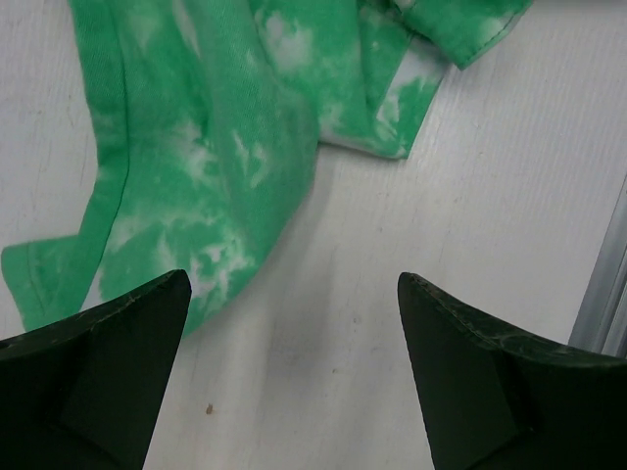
How far from the camera would you say the trousers located at (226, 157) is in inches? Number only.
6.8
How far from the camera would you say the surface at (112, 413) is in inches? Number only.
3.7
How far from the camera would you say the surface at (301, 397) is in inches? Number only.
9.2
How far from the camera would you say the surface at (230, 453) is in inches? Number only.
9.4
How far from the camera would you say the surface at (318, 274) is in inches? Number only.
8.7
How far from the camera would you say the surface at (262, 225) is in inches? Number only.
7.3
